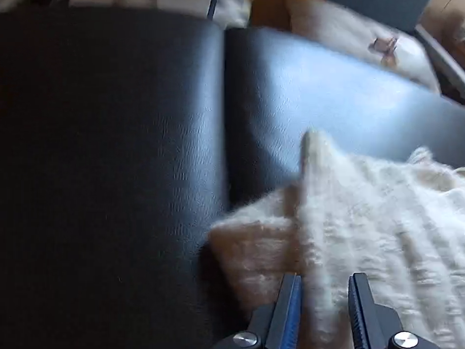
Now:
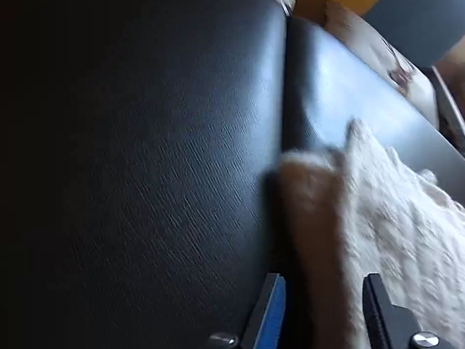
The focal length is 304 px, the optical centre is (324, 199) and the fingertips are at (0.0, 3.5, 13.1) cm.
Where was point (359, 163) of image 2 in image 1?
[317, 195]
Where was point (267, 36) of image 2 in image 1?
[205, 65]
